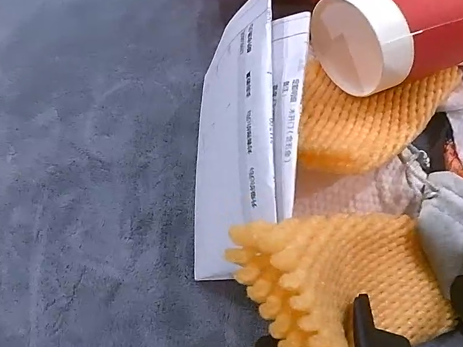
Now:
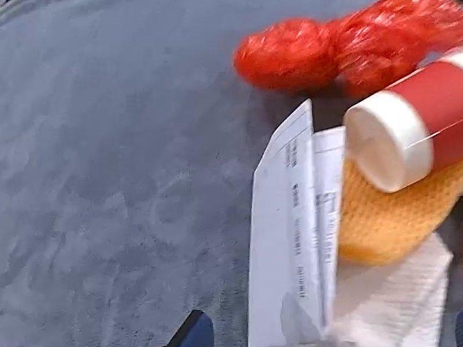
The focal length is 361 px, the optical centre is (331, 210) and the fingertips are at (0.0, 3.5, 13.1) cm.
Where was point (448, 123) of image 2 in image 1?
[432, 23]
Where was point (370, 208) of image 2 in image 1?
[338, 113]
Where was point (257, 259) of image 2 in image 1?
[204, 173]
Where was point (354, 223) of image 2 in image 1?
[319, 127]
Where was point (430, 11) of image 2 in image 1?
out of view
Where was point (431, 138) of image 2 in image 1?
[413, 37]
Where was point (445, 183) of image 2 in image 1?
[421, 94]
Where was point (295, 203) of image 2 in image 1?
[248, 93]
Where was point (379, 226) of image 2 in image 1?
[348, 131]
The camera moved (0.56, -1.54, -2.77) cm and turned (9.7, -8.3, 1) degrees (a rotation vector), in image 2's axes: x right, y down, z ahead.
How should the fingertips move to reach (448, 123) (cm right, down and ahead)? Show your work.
In image 1: (432, 23)
Lens distortion: too large to triangulate
Depth by eye ≈ 17.3 cm
Right of the camera ≈ 5.9 cm
Down from the camera ≈ -4.4 cm
Offset = (right, down, depth) - fingertips = (5.9, -4.4, 17.3) - (0.0, 3.5, 13.1) = (5.9, -7.9, 4.2) cm
Is that point where the fingertips would close? no
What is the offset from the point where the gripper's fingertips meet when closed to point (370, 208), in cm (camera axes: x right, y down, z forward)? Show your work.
In image 1: (338, 113)
Lens distortion: small
With the camera's turn undone = (338, 113) rotated by (-9.7, 8.3, -1) degrees = (389, 175)
Disparity in y = 175 - 208 = -33 px
Pixels from centre = 175 - 210 = -35 px
Depth = (focal length × move down - pixels from centre × move ahead) / disparity = (361 × (-1.54) - (-35) × (-2.77)) / (-33) = (-555.94 - 96.95) / (-33) = -652.89 / (-33) = 19.8 cm
Right of the camera = (x - centre x) × depth / focal length = (370 - 331) × 19.8 / 361 = 2.1 cm
Down from the camera = (y - centre y) × depth / focal length = (208 - 210) × 19.8 / 361 = -0.1 cm
Offset = (right, down, depth) - fingertips = (2.1, -0.1, 19.8) - (0.0, 3.5, 13.1) = (2.1, -3.6, 6.7) cm
Is that point where the fingertips would close? no
